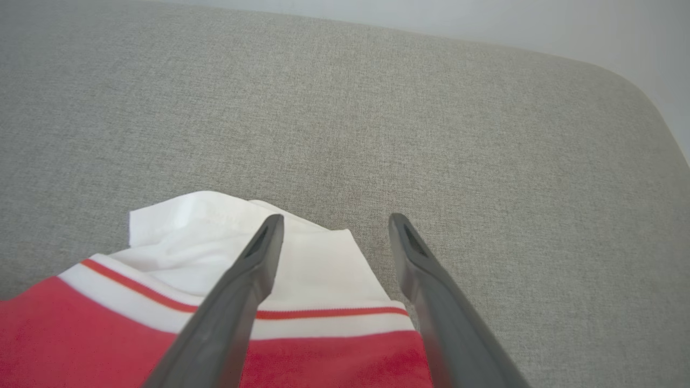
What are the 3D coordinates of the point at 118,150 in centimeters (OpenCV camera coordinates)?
(-13.7, -2.6, 15.8)

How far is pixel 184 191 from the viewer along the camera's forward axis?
0.494 ft

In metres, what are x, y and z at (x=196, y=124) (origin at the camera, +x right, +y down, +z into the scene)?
(-0.095, -0.044, 0.171)

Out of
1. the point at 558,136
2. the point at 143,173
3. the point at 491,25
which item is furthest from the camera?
the point at 491,25

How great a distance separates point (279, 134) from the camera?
0.174 m

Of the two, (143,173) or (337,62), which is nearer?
(143,173)

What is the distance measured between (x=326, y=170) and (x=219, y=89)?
0.330 ft

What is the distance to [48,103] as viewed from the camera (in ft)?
0.555

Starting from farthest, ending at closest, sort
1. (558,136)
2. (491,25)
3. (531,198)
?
1. (491,25)
2. (558,136)
3. (531,198)

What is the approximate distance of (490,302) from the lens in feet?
0.470

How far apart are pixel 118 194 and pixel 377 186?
0.149 metres

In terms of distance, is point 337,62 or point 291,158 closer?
point 291,158

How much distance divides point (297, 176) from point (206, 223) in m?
0.056

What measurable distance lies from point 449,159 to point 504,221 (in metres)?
0.052

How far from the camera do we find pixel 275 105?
184 mm

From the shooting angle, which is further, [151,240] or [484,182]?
[484,182]

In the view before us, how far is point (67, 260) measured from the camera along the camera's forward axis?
13.1 centimetres

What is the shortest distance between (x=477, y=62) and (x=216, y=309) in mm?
272

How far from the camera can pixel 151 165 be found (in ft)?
0.510

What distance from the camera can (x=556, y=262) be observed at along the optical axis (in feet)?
0.516

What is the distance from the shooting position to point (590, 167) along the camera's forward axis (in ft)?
0.634

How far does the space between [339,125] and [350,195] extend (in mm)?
53

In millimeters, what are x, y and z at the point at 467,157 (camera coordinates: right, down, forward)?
(85, -25, 181)
